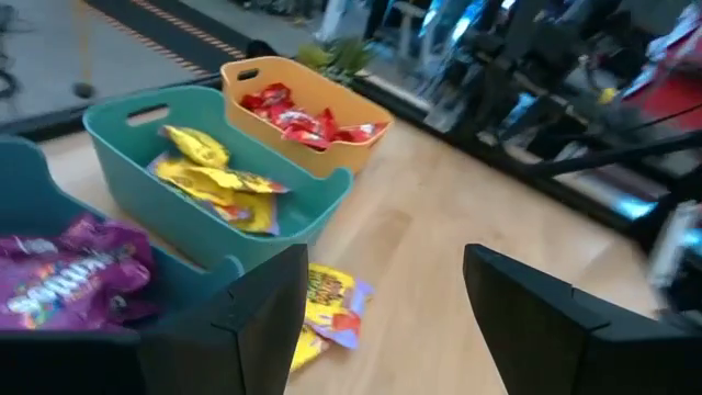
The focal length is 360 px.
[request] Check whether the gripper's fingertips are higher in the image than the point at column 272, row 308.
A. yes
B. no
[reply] A
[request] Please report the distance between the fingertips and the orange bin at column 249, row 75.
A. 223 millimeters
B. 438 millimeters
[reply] B
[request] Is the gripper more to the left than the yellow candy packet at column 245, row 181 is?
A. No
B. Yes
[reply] A
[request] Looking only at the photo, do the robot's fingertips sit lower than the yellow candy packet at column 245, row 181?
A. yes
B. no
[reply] A
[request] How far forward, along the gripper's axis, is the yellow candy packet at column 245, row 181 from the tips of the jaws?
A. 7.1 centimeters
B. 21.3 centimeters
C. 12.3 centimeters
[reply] B
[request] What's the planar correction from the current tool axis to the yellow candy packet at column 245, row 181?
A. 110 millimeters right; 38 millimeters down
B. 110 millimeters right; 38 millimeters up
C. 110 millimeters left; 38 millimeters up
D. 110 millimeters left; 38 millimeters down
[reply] D
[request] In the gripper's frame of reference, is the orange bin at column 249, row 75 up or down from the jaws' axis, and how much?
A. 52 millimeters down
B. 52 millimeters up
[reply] B
